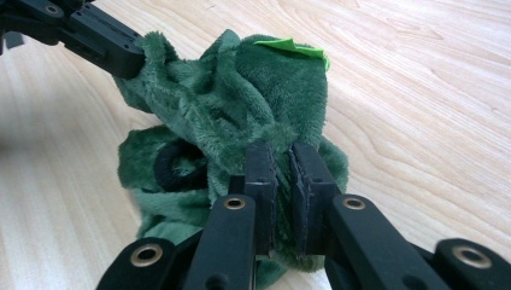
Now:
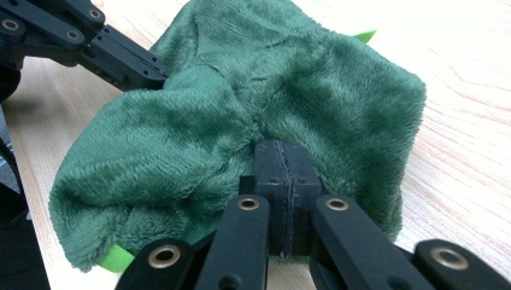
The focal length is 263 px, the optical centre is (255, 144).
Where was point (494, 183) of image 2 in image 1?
hidden
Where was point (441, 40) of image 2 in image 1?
[366, 117]
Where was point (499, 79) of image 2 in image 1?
[405, 154]
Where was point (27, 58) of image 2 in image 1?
[1, 106]
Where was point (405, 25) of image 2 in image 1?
[340, 102]
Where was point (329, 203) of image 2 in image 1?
on the gripper
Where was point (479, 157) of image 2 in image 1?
hidden
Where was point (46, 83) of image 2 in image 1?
[18, 133]
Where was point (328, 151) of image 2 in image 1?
hidden
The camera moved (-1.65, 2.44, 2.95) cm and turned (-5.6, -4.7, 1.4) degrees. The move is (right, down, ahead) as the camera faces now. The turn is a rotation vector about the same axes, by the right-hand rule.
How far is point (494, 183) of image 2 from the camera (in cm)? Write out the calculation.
Same point in image 1: hidden, so can't triangulate
Depth ≈ 12.3 cm
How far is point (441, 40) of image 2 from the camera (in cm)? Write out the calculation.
Same point in image 1: (366, 117)
Lens distortion: small
With the camera's turn undone = (366, 117) rotated by (5.6, 4.7, -1.4) degrees = (393, 86)
Parallax in x = 393 - 441 = -48 px
Pixels from centre = 393 - 255 = 138 px
Depth = (focal length × move right - pixels from centre × move ahead) / parallax = (263 × (-1.65) - 138 × 2.95) / (-48) = (-433.95 - 407.1) / (-48) = -841.05 / (-48) = 17.5 cm
